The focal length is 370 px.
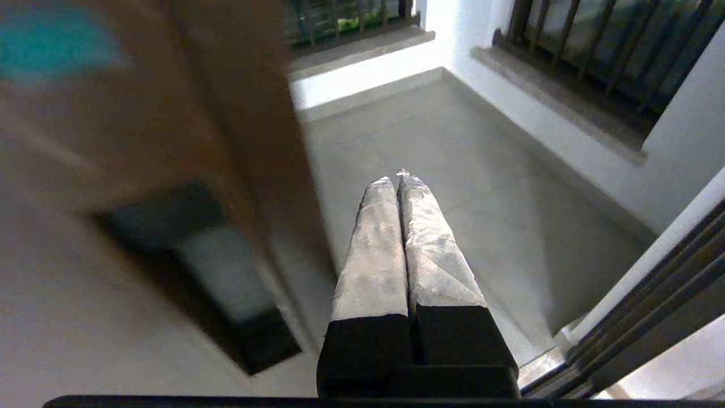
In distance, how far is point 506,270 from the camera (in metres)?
1.350

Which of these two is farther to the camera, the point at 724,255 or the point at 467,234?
the point at 467,234

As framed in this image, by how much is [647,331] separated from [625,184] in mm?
863

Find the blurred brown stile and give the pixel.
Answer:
(226, 113)

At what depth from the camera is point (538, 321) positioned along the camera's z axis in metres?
1.216

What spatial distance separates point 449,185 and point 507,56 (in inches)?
30.14

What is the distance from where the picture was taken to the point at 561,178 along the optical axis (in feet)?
5.205

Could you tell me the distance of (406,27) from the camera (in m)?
2.198

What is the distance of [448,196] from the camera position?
159.0cm

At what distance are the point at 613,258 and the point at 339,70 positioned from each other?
155.2 cm

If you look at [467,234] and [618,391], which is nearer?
[618,391]

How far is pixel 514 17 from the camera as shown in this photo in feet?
5.682

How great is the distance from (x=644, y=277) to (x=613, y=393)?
417mm

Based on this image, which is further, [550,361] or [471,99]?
[471,99]

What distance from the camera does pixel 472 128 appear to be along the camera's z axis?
1855mm

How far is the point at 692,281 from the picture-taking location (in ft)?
2.035

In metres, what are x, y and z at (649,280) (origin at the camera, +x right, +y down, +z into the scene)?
(0.571, 0.141, 0.722)

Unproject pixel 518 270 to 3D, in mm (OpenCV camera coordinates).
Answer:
(570, 222, 1342)
